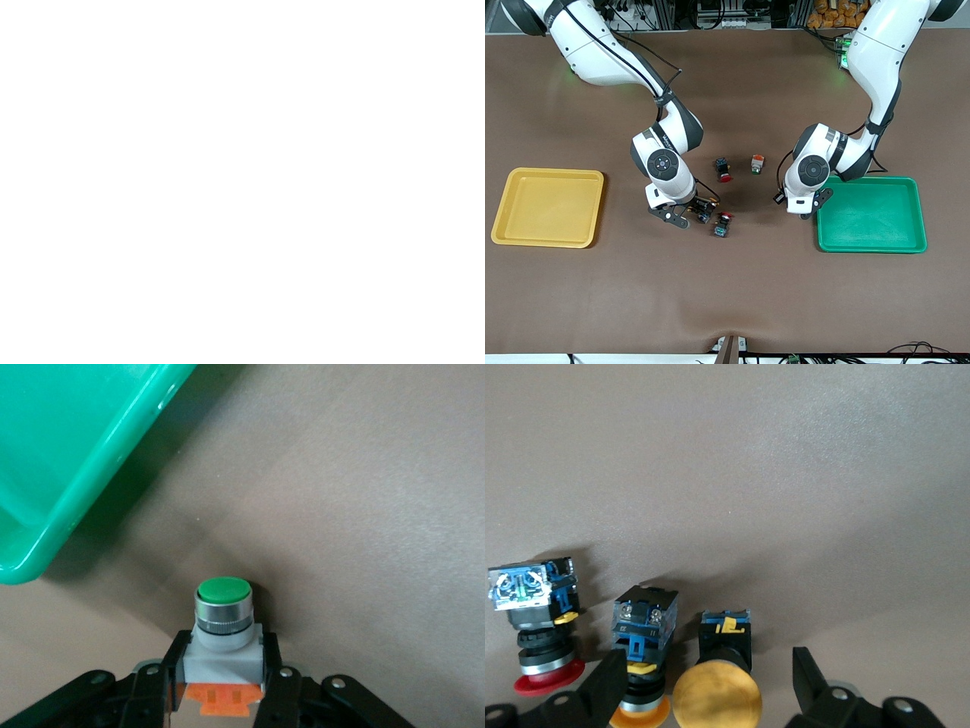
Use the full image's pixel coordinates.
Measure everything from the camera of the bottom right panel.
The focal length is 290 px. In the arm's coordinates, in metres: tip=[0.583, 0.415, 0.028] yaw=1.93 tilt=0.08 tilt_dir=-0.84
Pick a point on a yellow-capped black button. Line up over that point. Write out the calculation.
Yellow-capped black button: pixel (716, 690)
Spot straight below the gripper: (709, 653)
Gap right in the image ≈ 0.008 m
Gap up in the image ≈ 0.007 m (measured parallel to the ground, though from here the point appears below the landing spot)
Image right, in the arm's axes = (cos(yaw), sin(yaw)) = (cos(1.93), sin(1.93)) = (-0.352, 0.936)
Image up, in the arm's axes = (-sin(yaw), cos(yaw)) = (-0.936, -0.352)
Move = gap right · image right + gap up · image up = 0.008 · (-0.352, 0.936) + 0.007 · (-0.936, -0.352) = (-0.009, 0.005) m
Target = tip + move = (0.583, 0.415) + (-0.009, 0.005) = (0.574, 0.420) m
Length of the move = √((-0.009)² + 0.005²) = 0.010 m
Lined up before the move (within 0.02 m)? 0.010 < 0.02, so yes
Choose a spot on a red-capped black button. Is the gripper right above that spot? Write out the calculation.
Red-capped black button: pixel (535, 628)
Spot straight below the gripper: (709, 653)
Gap right in the image ≈ -0.102 m
Gap up in the image ≈ 0.013 m
Image right, in the arm's axes = (cos(yaw), sin(yaw)) = (cos(1.93), sin(1.93)) = (-0.352, 0.936)
Image up, in the arm's axes = (-sin(yaw), cos(yaw)) = (-0.936, -0.352)
Move = gap right · image right + gap up · image up = -0.102 · (-0.352, 0.936) + 0.013 · (-0.936, -0.352) = (0.024, -0.100) m
Target = tip + move = (0.583, 0.415) + (0.024, -0.100) = (0.607, 0.315) m
Length of the move = √(0.024² + (-0.100)²) = 0.103 m
Lined up (within 0.02 m)? 0.103 ≥ 0.02, so no
